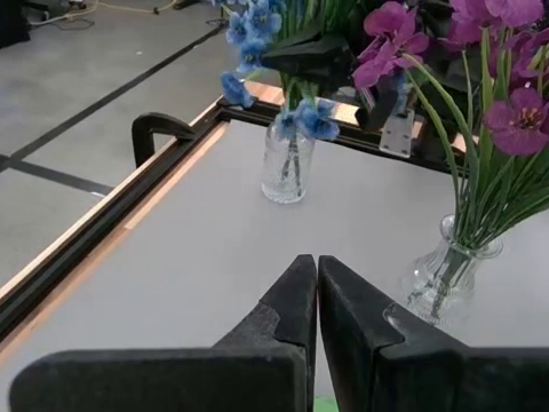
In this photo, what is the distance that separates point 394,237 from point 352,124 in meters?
0.272

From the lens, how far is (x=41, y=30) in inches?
135.23

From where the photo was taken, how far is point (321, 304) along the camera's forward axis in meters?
0.089

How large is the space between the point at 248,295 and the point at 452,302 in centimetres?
19.8

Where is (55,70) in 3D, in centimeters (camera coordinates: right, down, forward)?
(-167.6, -103.7, 285.5)

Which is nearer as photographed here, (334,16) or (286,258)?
(334,16)

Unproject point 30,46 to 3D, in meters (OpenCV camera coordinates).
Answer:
(-2.056, -1.343, 3.143)

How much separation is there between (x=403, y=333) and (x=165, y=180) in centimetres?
49.7

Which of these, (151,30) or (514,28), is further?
(151,30)

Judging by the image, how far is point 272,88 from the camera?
780 millimetres

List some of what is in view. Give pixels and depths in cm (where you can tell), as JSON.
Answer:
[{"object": "black frame rail", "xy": [84, 247], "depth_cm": 40.8}, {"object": "glass vase", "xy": [284, 173]}]

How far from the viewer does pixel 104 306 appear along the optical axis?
36.7 cm

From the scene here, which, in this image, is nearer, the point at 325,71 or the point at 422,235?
the point at 325,71

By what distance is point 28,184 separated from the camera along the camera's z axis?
6.017 ft

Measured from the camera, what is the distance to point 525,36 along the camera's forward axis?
17.2 centimetres

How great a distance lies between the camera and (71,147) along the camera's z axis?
82.92 inches

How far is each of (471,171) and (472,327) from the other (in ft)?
0.715

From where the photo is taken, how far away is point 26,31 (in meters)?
3.228
